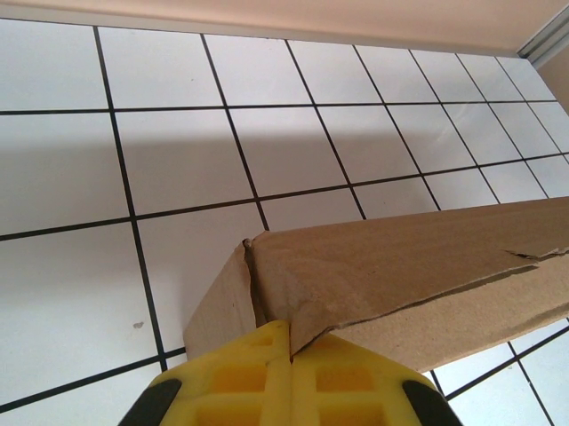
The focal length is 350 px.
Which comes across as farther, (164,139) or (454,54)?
(454,54)

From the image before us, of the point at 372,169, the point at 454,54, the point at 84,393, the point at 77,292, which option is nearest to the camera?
the point at 84,393

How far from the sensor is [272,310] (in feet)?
0.336

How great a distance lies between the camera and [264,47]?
389mm

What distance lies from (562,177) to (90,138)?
23.19 inches

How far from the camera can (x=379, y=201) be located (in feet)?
1.149

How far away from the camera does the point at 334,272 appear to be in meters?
0.095

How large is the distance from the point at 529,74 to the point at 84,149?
27.26 inches

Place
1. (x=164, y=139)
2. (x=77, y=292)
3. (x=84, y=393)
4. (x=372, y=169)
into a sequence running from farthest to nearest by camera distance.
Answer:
1. (x=372, y=169)
2. (x=164, y=139)
3. (x=77, y=292)
4. (x=84, y=393)

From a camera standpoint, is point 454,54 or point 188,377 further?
point 454,54

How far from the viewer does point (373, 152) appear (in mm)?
379

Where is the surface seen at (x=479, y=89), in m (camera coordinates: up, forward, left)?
(0.187, 0.518, -0.293)

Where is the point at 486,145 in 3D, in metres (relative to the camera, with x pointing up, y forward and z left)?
(0.093, 0.461, -0.270)

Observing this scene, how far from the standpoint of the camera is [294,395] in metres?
0.060

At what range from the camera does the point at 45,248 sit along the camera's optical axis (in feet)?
0.751

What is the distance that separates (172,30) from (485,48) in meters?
0.531

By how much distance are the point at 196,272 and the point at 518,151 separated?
18.48 inches

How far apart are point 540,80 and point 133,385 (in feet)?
2.458

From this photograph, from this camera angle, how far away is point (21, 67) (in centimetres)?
27.8

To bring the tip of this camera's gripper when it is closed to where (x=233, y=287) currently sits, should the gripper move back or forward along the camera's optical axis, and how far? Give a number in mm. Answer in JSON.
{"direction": "forward", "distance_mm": 30}

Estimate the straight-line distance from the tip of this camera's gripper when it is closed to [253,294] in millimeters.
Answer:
23

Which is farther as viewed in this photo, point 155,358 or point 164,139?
point 164,139

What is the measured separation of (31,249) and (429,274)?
0.240 metres

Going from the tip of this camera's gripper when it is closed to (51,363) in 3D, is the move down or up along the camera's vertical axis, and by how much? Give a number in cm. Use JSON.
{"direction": "down", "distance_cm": 5.3}

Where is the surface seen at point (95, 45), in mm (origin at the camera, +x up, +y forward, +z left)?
(152, 312, 168)

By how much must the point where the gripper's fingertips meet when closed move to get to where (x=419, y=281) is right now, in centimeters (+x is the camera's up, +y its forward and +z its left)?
(1.6, 0.0, -3.5)

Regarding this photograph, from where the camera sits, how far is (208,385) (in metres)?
0.065
